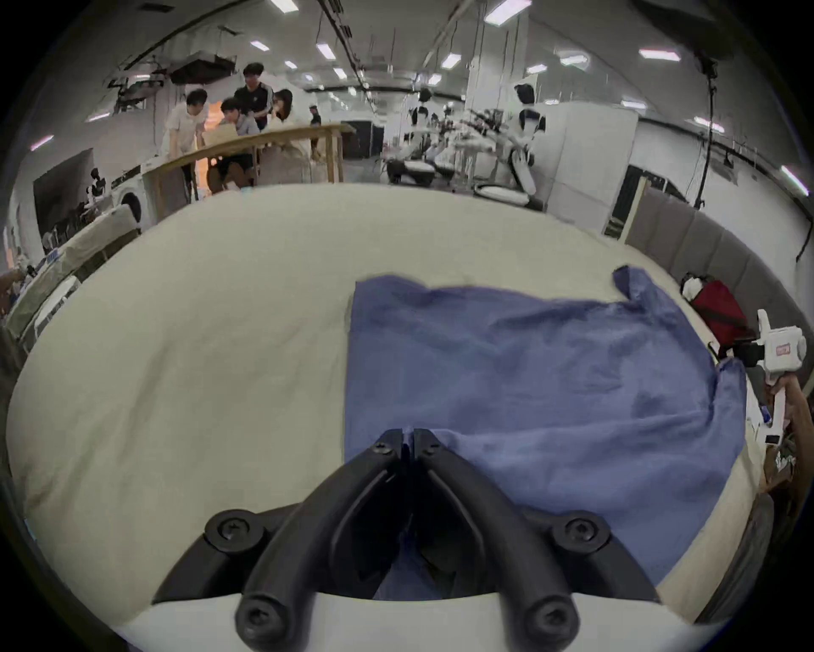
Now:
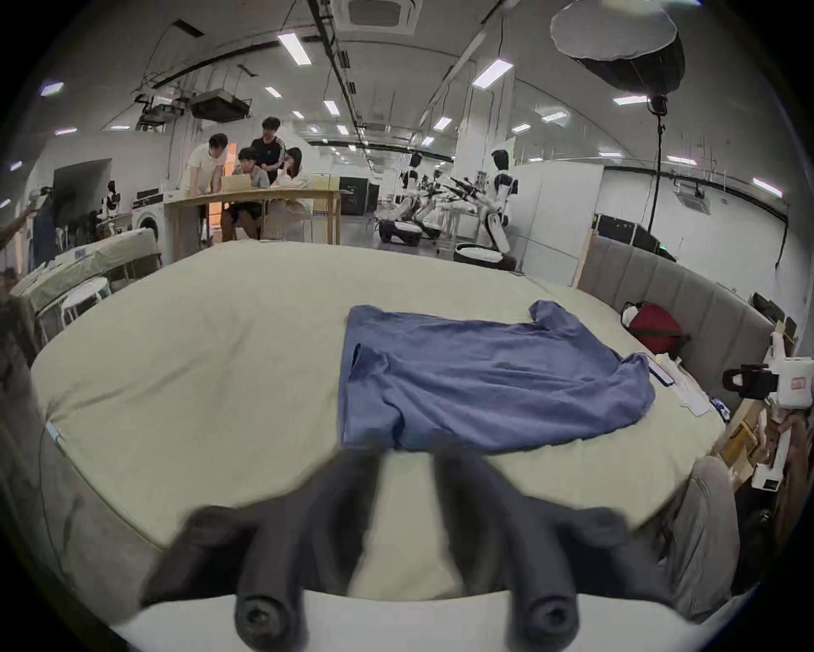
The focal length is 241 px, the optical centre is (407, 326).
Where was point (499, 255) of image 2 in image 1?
[525, 196]
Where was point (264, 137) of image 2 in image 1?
[247, 85]
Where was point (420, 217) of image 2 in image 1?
[432, 157]
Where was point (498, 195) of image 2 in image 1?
[524, 131]
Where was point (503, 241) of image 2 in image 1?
[529, 181]
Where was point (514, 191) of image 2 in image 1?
[542, 128]
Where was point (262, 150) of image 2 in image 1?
[247, 98]
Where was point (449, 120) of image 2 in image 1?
[459, 57]
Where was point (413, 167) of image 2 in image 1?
[423, 103]
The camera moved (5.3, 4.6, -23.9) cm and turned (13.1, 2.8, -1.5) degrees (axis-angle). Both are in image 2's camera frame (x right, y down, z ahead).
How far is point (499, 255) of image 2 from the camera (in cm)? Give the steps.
In image 1: (525, 196)
Lens distortion: too large to triangulate
Depth by eye: about 251.7 cm
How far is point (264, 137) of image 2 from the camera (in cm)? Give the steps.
In image 1: (247, 85)
Lens distortion: too large to triangulate
Depth by eye: about 182.9 cm
